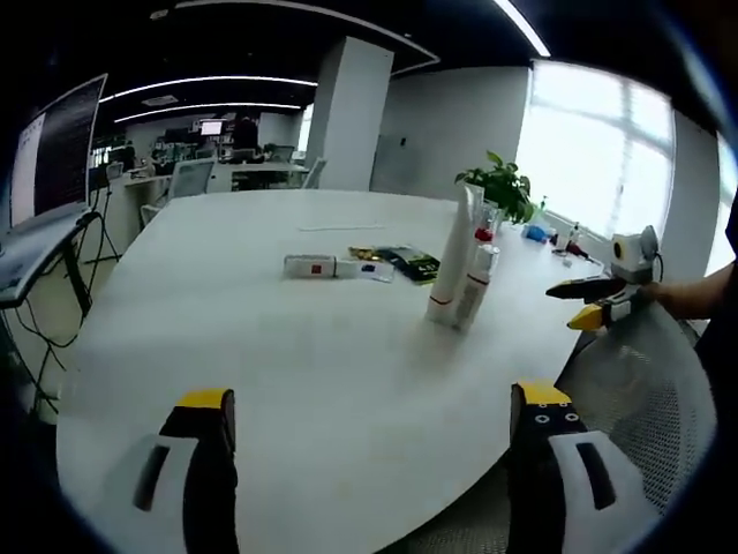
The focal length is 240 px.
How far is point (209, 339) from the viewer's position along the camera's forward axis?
0.223 meters

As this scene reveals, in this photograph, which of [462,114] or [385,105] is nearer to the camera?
[462,114]

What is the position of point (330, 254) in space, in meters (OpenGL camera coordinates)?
(-0.085, 0.043, -0.473)

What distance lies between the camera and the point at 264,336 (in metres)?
0.251

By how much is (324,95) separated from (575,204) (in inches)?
124.65

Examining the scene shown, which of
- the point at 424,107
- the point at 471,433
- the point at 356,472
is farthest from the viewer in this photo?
the point at 424,107

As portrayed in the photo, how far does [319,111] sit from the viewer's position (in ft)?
8.559

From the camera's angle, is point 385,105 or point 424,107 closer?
point 424,107

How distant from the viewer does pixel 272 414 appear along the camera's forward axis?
0.171 metres

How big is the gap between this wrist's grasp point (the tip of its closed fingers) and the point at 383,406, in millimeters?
103

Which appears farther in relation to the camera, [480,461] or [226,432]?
[480,461]

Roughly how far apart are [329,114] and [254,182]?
1334mm

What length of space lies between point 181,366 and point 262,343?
99 millimetres

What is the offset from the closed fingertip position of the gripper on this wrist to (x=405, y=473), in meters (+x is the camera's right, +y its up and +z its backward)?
(0.027, -0.103, -0.018)

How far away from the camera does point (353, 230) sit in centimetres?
63.3

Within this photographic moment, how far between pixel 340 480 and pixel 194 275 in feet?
1.203

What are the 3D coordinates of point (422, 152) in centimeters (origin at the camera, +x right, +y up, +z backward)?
(69.5, 175.3, -310.3)

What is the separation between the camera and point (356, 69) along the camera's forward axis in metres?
2.214

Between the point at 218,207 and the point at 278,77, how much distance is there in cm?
493.8

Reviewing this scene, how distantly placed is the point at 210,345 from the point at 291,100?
6.734 meters

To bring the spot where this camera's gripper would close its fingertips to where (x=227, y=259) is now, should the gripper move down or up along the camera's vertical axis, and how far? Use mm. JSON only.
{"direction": "up", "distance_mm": 82}

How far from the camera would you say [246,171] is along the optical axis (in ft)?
6.639

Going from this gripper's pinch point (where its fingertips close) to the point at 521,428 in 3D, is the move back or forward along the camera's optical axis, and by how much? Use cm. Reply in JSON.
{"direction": "back", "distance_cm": 6.0}

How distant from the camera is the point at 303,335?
0.267 meters

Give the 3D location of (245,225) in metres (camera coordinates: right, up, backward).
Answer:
(-0.330, 0.130, -0.554)

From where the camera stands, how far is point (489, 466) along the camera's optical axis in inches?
5.74

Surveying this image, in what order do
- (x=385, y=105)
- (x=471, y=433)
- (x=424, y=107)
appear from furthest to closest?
(x=385, y=105)
(x=424, y=107)
(x=471, y=433)
